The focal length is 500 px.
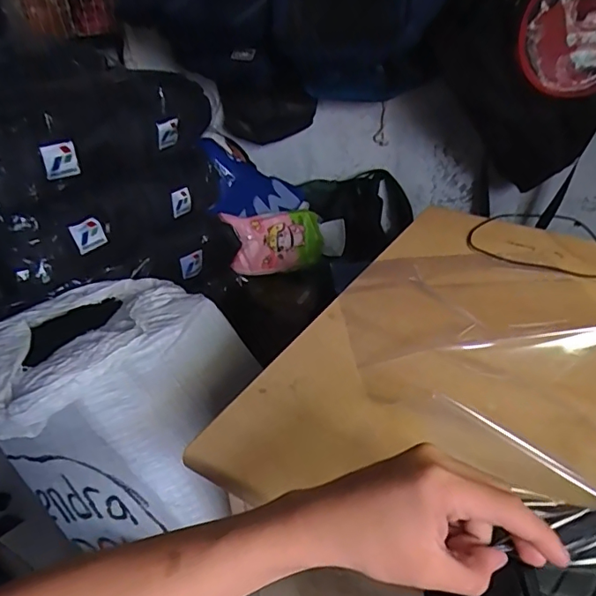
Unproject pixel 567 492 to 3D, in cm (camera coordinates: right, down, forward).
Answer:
(20.8, 15.0, 38.4)

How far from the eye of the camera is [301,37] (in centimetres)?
110.8

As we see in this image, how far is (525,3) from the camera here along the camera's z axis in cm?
84.9

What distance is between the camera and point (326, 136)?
53.36 inches

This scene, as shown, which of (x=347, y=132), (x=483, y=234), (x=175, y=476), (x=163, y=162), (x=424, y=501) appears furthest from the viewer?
(x=347, y=132)

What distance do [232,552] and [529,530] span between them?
165 millimetres

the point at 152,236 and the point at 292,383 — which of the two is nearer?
the point at 292,383

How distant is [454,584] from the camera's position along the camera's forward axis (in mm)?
272

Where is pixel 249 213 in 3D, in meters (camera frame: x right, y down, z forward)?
(-0.135, -0.237, 1.398)

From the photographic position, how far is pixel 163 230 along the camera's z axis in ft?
3.591

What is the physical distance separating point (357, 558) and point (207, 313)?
1.810ft

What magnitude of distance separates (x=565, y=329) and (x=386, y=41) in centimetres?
72.5

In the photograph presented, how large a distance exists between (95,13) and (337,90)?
0.718 metres

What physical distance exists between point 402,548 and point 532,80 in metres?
0.884

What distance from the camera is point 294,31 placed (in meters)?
1.095

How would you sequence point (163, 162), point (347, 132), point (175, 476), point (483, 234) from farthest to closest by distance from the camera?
point (347, 132)
point (163, 162)
point (483, 234)
point (175, 476)

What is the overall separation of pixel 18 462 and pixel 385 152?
3.513ft

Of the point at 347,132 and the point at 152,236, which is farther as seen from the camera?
the point at 347,132

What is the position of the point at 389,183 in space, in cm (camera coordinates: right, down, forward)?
(25.0, -31.2, 135.8)

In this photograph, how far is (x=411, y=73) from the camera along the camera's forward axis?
1.093m

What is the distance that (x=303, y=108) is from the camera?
138.6 centimetres

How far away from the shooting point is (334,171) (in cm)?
142.0
